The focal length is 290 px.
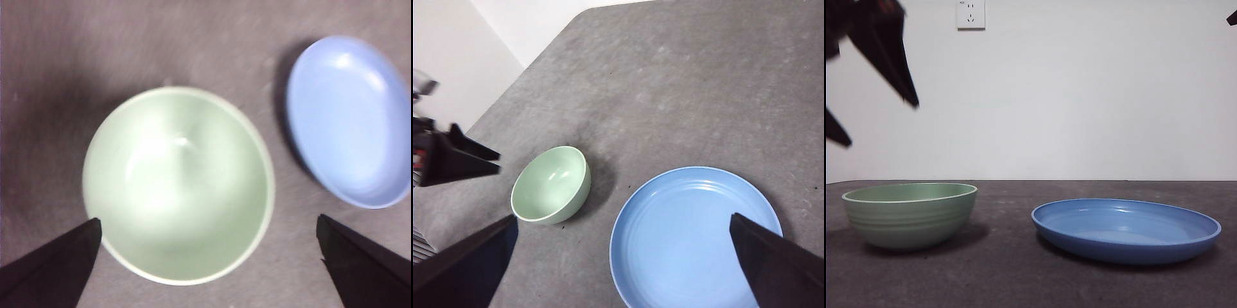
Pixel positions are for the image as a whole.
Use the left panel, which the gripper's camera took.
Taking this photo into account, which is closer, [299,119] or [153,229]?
[153,229]

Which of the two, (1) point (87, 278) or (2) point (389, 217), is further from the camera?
(2) point (389, 217)

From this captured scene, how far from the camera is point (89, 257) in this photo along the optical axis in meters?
0.112

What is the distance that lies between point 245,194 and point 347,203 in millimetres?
149

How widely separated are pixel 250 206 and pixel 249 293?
0.283ft

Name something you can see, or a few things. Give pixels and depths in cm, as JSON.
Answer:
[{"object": "plate", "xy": [350, 123], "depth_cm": 34.5}, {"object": "bowl", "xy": [176, 186], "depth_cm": 25.3}]

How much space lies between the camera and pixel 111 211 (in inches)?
8.08

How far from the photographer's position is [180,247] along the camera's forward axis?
0.746 feet

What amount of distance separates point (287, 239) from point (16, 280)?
0.821ft

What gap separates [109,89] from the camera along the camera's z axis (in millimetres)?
247

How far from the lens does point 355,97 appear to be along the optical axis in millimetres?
356

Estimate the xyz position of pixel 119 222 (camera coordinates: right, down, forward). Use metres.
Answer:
(-0.065, 0.049, 0.210)

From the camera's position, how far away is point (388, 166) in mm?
353

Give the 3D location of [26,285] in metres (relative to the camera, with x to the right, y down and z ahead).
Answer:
(-0.050, 0.036, 0.080)

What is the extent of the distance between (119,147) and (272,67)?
19.2 cm

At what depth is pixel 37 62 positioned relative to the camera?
0.753 ft

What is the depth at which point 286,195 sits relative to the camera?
0.968 ft

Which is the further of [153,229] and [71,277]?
[153,229]
